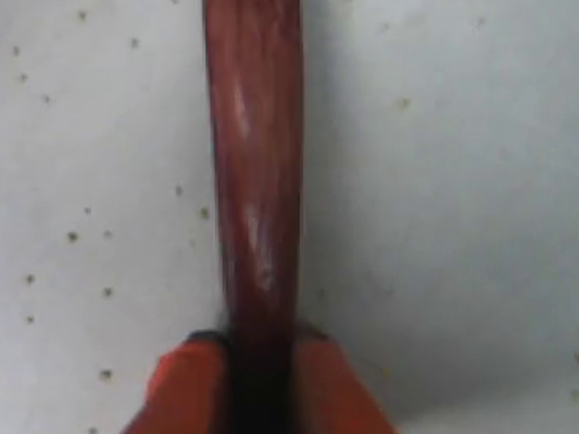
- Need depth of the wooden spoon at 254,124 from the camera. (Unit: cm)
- About 9.9 cm.
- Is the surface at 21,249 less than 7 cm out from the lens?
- No.
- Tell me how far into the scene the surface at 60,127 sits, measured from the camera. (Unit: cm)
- About 11.5 cm.
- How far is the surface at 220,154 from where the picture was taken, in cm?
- About 10.2 cm.
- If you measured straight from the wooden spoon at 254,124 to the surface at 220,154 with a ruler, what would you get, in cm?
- About 0.7 cm.
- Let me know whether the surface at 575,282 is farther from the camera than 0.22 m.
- No.
